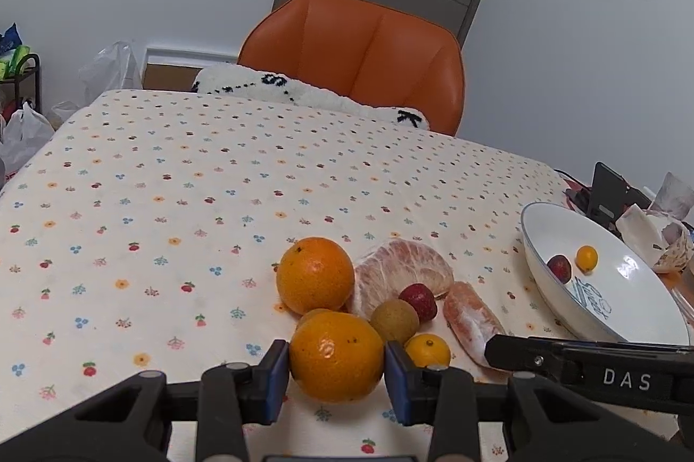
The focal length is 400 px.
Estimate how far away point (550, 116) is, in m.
1.18
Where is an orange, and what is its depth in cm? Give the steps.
Location: (314, 271)
Endpoints: (276, 279), (353, 270)
Apparent size = sqrt((353 - 276)^2 + (279 - 270)^2) = 78 px
Physical size: about 4.1 cm
Distance = focal length * physical size / apparent size = 400 * 4.1 / 78 = 21.0 cm
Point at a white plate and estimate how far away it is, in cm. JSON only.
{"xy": [622, 302], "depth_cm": 32.2}
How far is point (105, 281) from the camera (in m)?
0.19
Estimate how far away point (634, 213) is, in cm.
43.3
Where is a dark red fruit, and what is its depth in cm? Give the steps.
Location: (418, 295)
Endpoints: (407, 286), (435, 317)
Apparent size = sqrt((435 - 407)^2 + (317 - 286)^2) = 42 px
Physical size: about 2.4 cm
Distance = focal length * physical size / apparent size = 400 * 2.4 / 42 = 22.9 cm
